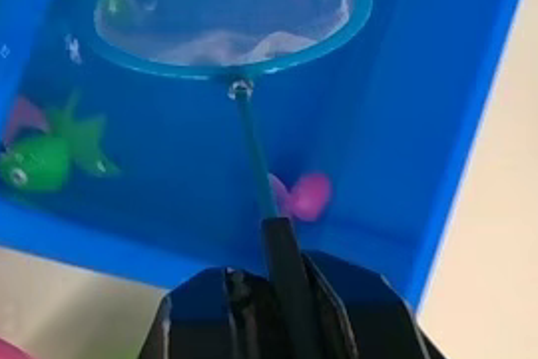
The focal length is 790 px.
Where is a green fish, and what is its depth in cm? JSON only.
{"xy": [36, 162], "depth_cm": 22.1}
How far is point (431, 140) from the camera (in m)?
0.27
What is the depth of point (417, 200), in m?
0.27
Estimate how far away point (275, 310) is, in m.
0.08
